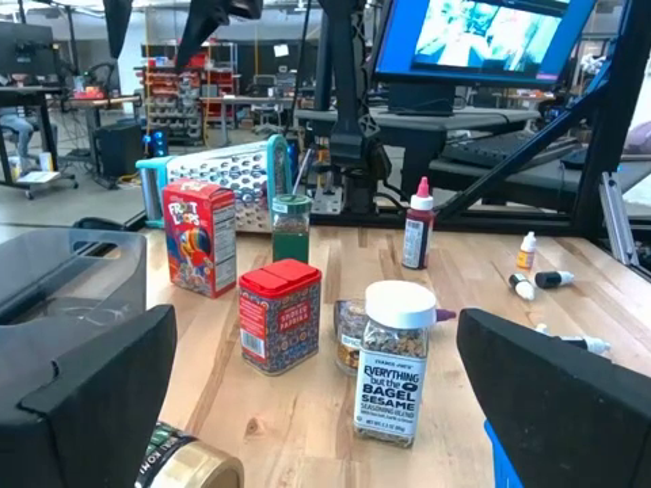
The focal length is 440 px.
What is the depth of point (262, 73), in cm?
412.7
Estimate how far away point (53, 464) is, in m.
0.060
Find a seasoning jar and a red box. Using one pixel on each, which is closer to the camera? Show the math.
Seasoning jar: pixel (400, 302), depth ≈ 29.9 cm
Red box: pixel (198, 202), depth ≈ 49.6 cm
Depths: 29.9 < 49.6
Answer: seasoning jar
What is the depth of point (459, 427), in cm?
35.2
